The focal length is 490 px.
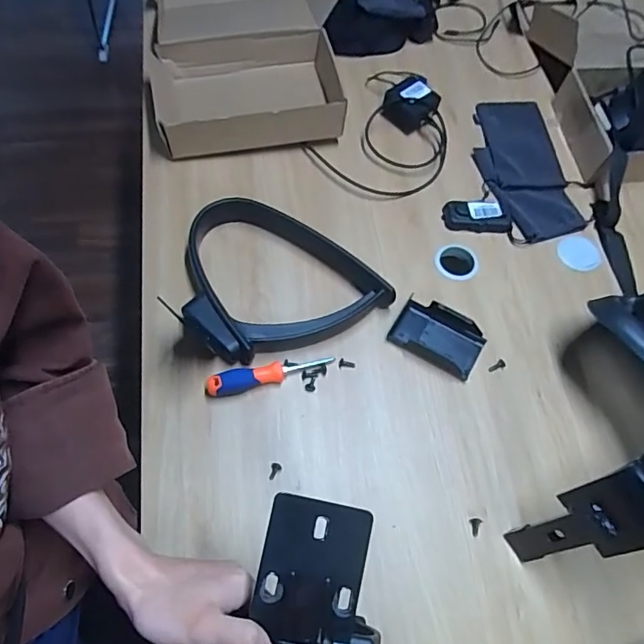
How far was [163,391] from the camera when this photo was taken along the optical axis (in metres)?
0.68

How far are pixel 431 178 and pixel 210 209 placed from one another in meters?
0.40

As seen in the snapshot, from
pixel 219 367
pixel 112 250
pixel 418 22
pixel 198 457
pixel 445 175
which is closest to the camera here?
pixel 198 457

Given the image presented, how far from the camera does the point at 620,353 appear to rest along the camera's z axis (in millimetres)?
768

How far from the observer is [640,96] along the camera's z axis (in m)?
0.97

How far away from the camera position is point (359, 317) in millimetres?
762

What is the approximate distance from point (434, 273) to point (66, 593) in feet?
2.26

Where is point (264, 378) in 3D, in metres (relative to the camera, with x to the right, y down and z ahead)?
(-0.082, 0.080, 0.684)

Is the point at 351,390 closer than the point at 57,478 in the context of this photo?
No

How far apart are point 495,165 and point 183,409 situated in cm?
69.8

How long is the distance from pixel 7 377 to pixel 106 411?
0.247 feet

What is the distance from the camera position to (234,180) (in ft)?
2.88

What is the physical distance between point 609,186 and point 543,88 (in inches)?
10.50

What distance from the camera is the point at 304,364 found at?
714 mm

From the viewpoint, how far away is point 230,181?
875mm

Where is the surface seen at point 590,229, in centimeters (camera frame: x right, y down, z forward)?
(44.5, -14.9, 90.5)

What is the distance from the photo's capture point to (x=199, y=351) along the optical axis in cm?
71.0

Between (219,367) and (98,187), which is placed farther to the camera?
(98,187)

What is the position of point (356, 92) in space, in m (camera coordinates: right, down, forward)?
(0.062, -0.453, 1.053)

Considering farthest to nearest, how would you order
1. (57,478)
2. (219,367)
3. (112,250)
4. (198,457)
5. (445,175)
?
(112,250) → (445,175) → (219,367) → (198,457) → (57,478)

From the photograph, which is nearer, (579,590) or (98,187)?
(579,590)

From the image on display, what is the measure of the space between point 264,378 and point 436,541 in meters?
0.31

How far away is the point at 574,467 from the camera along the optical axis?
699 millimetres
